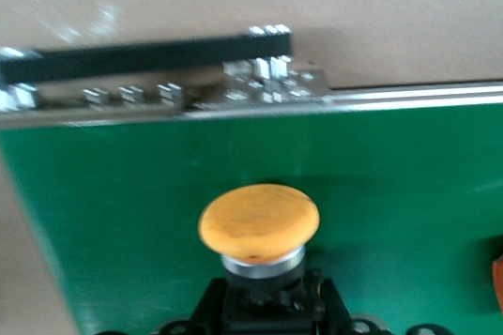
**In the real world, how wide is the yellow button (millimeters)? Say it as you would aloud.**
forty millimetres

